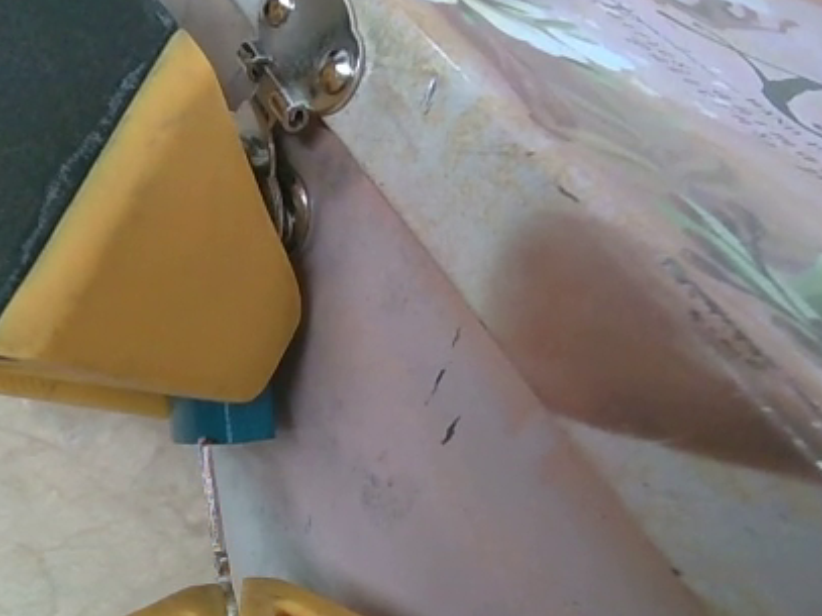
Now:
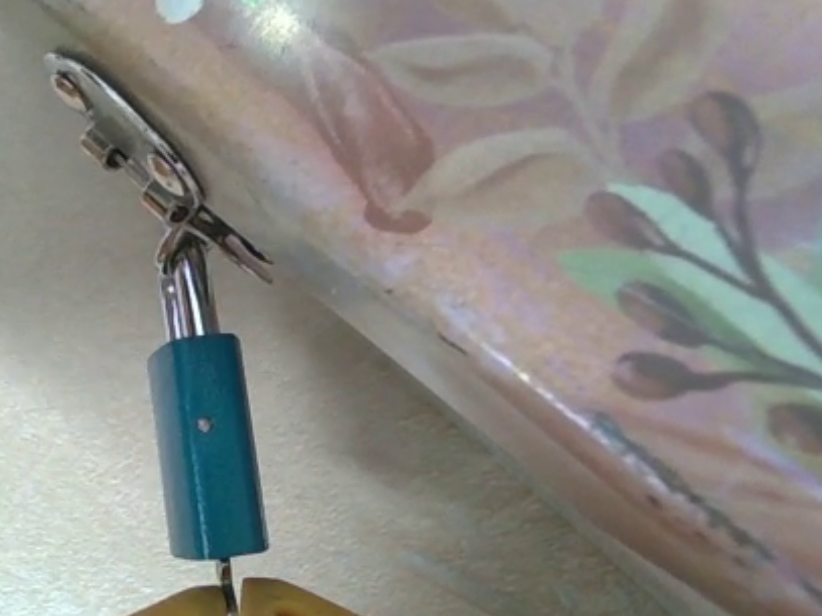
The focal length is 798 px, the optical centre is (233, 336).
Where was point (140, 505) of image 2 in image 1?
out of view
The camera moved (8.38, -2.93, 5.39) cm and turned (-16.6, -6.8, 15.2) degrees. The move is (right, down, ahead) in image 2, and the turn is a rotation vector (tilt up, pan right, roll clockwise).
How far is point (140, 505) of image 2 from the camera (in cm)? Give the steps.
In image 1: out of view, so can't triangulate
Depth ~ 14.6 cm
